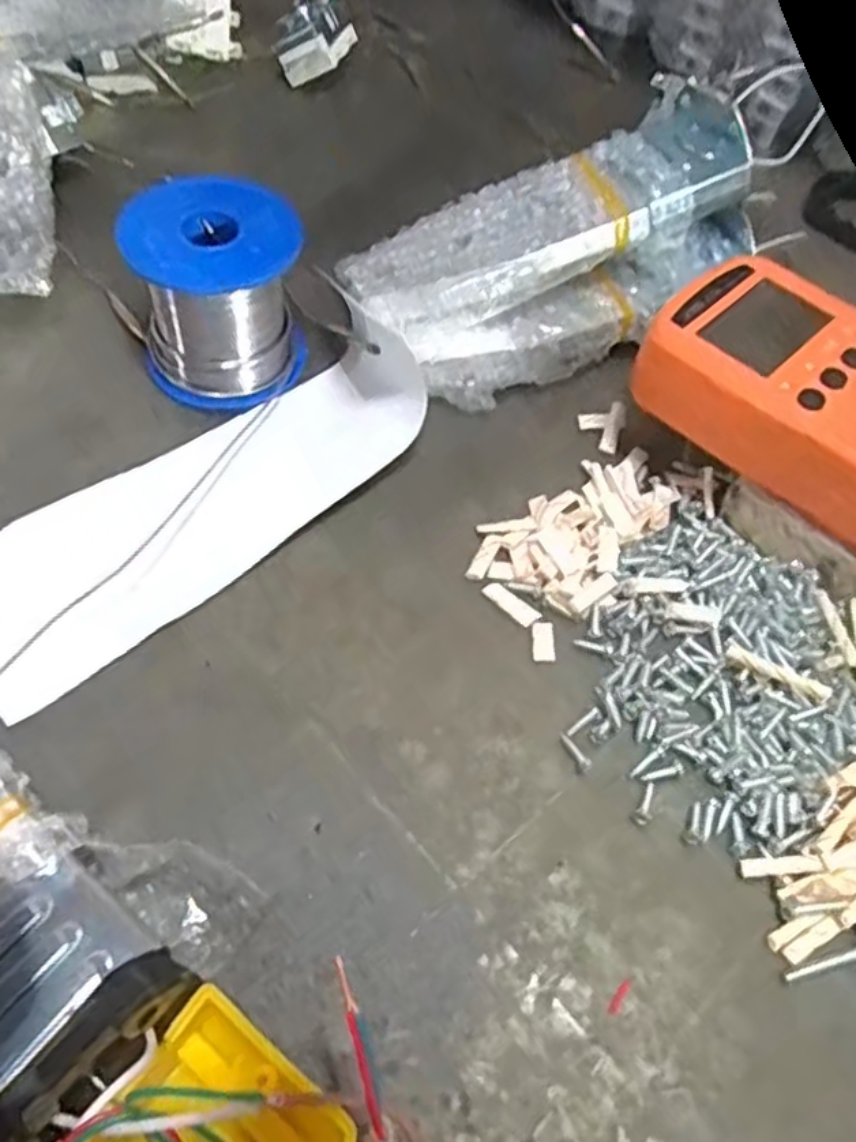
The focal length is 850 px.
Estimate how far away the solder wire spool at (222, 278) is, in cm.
32.1
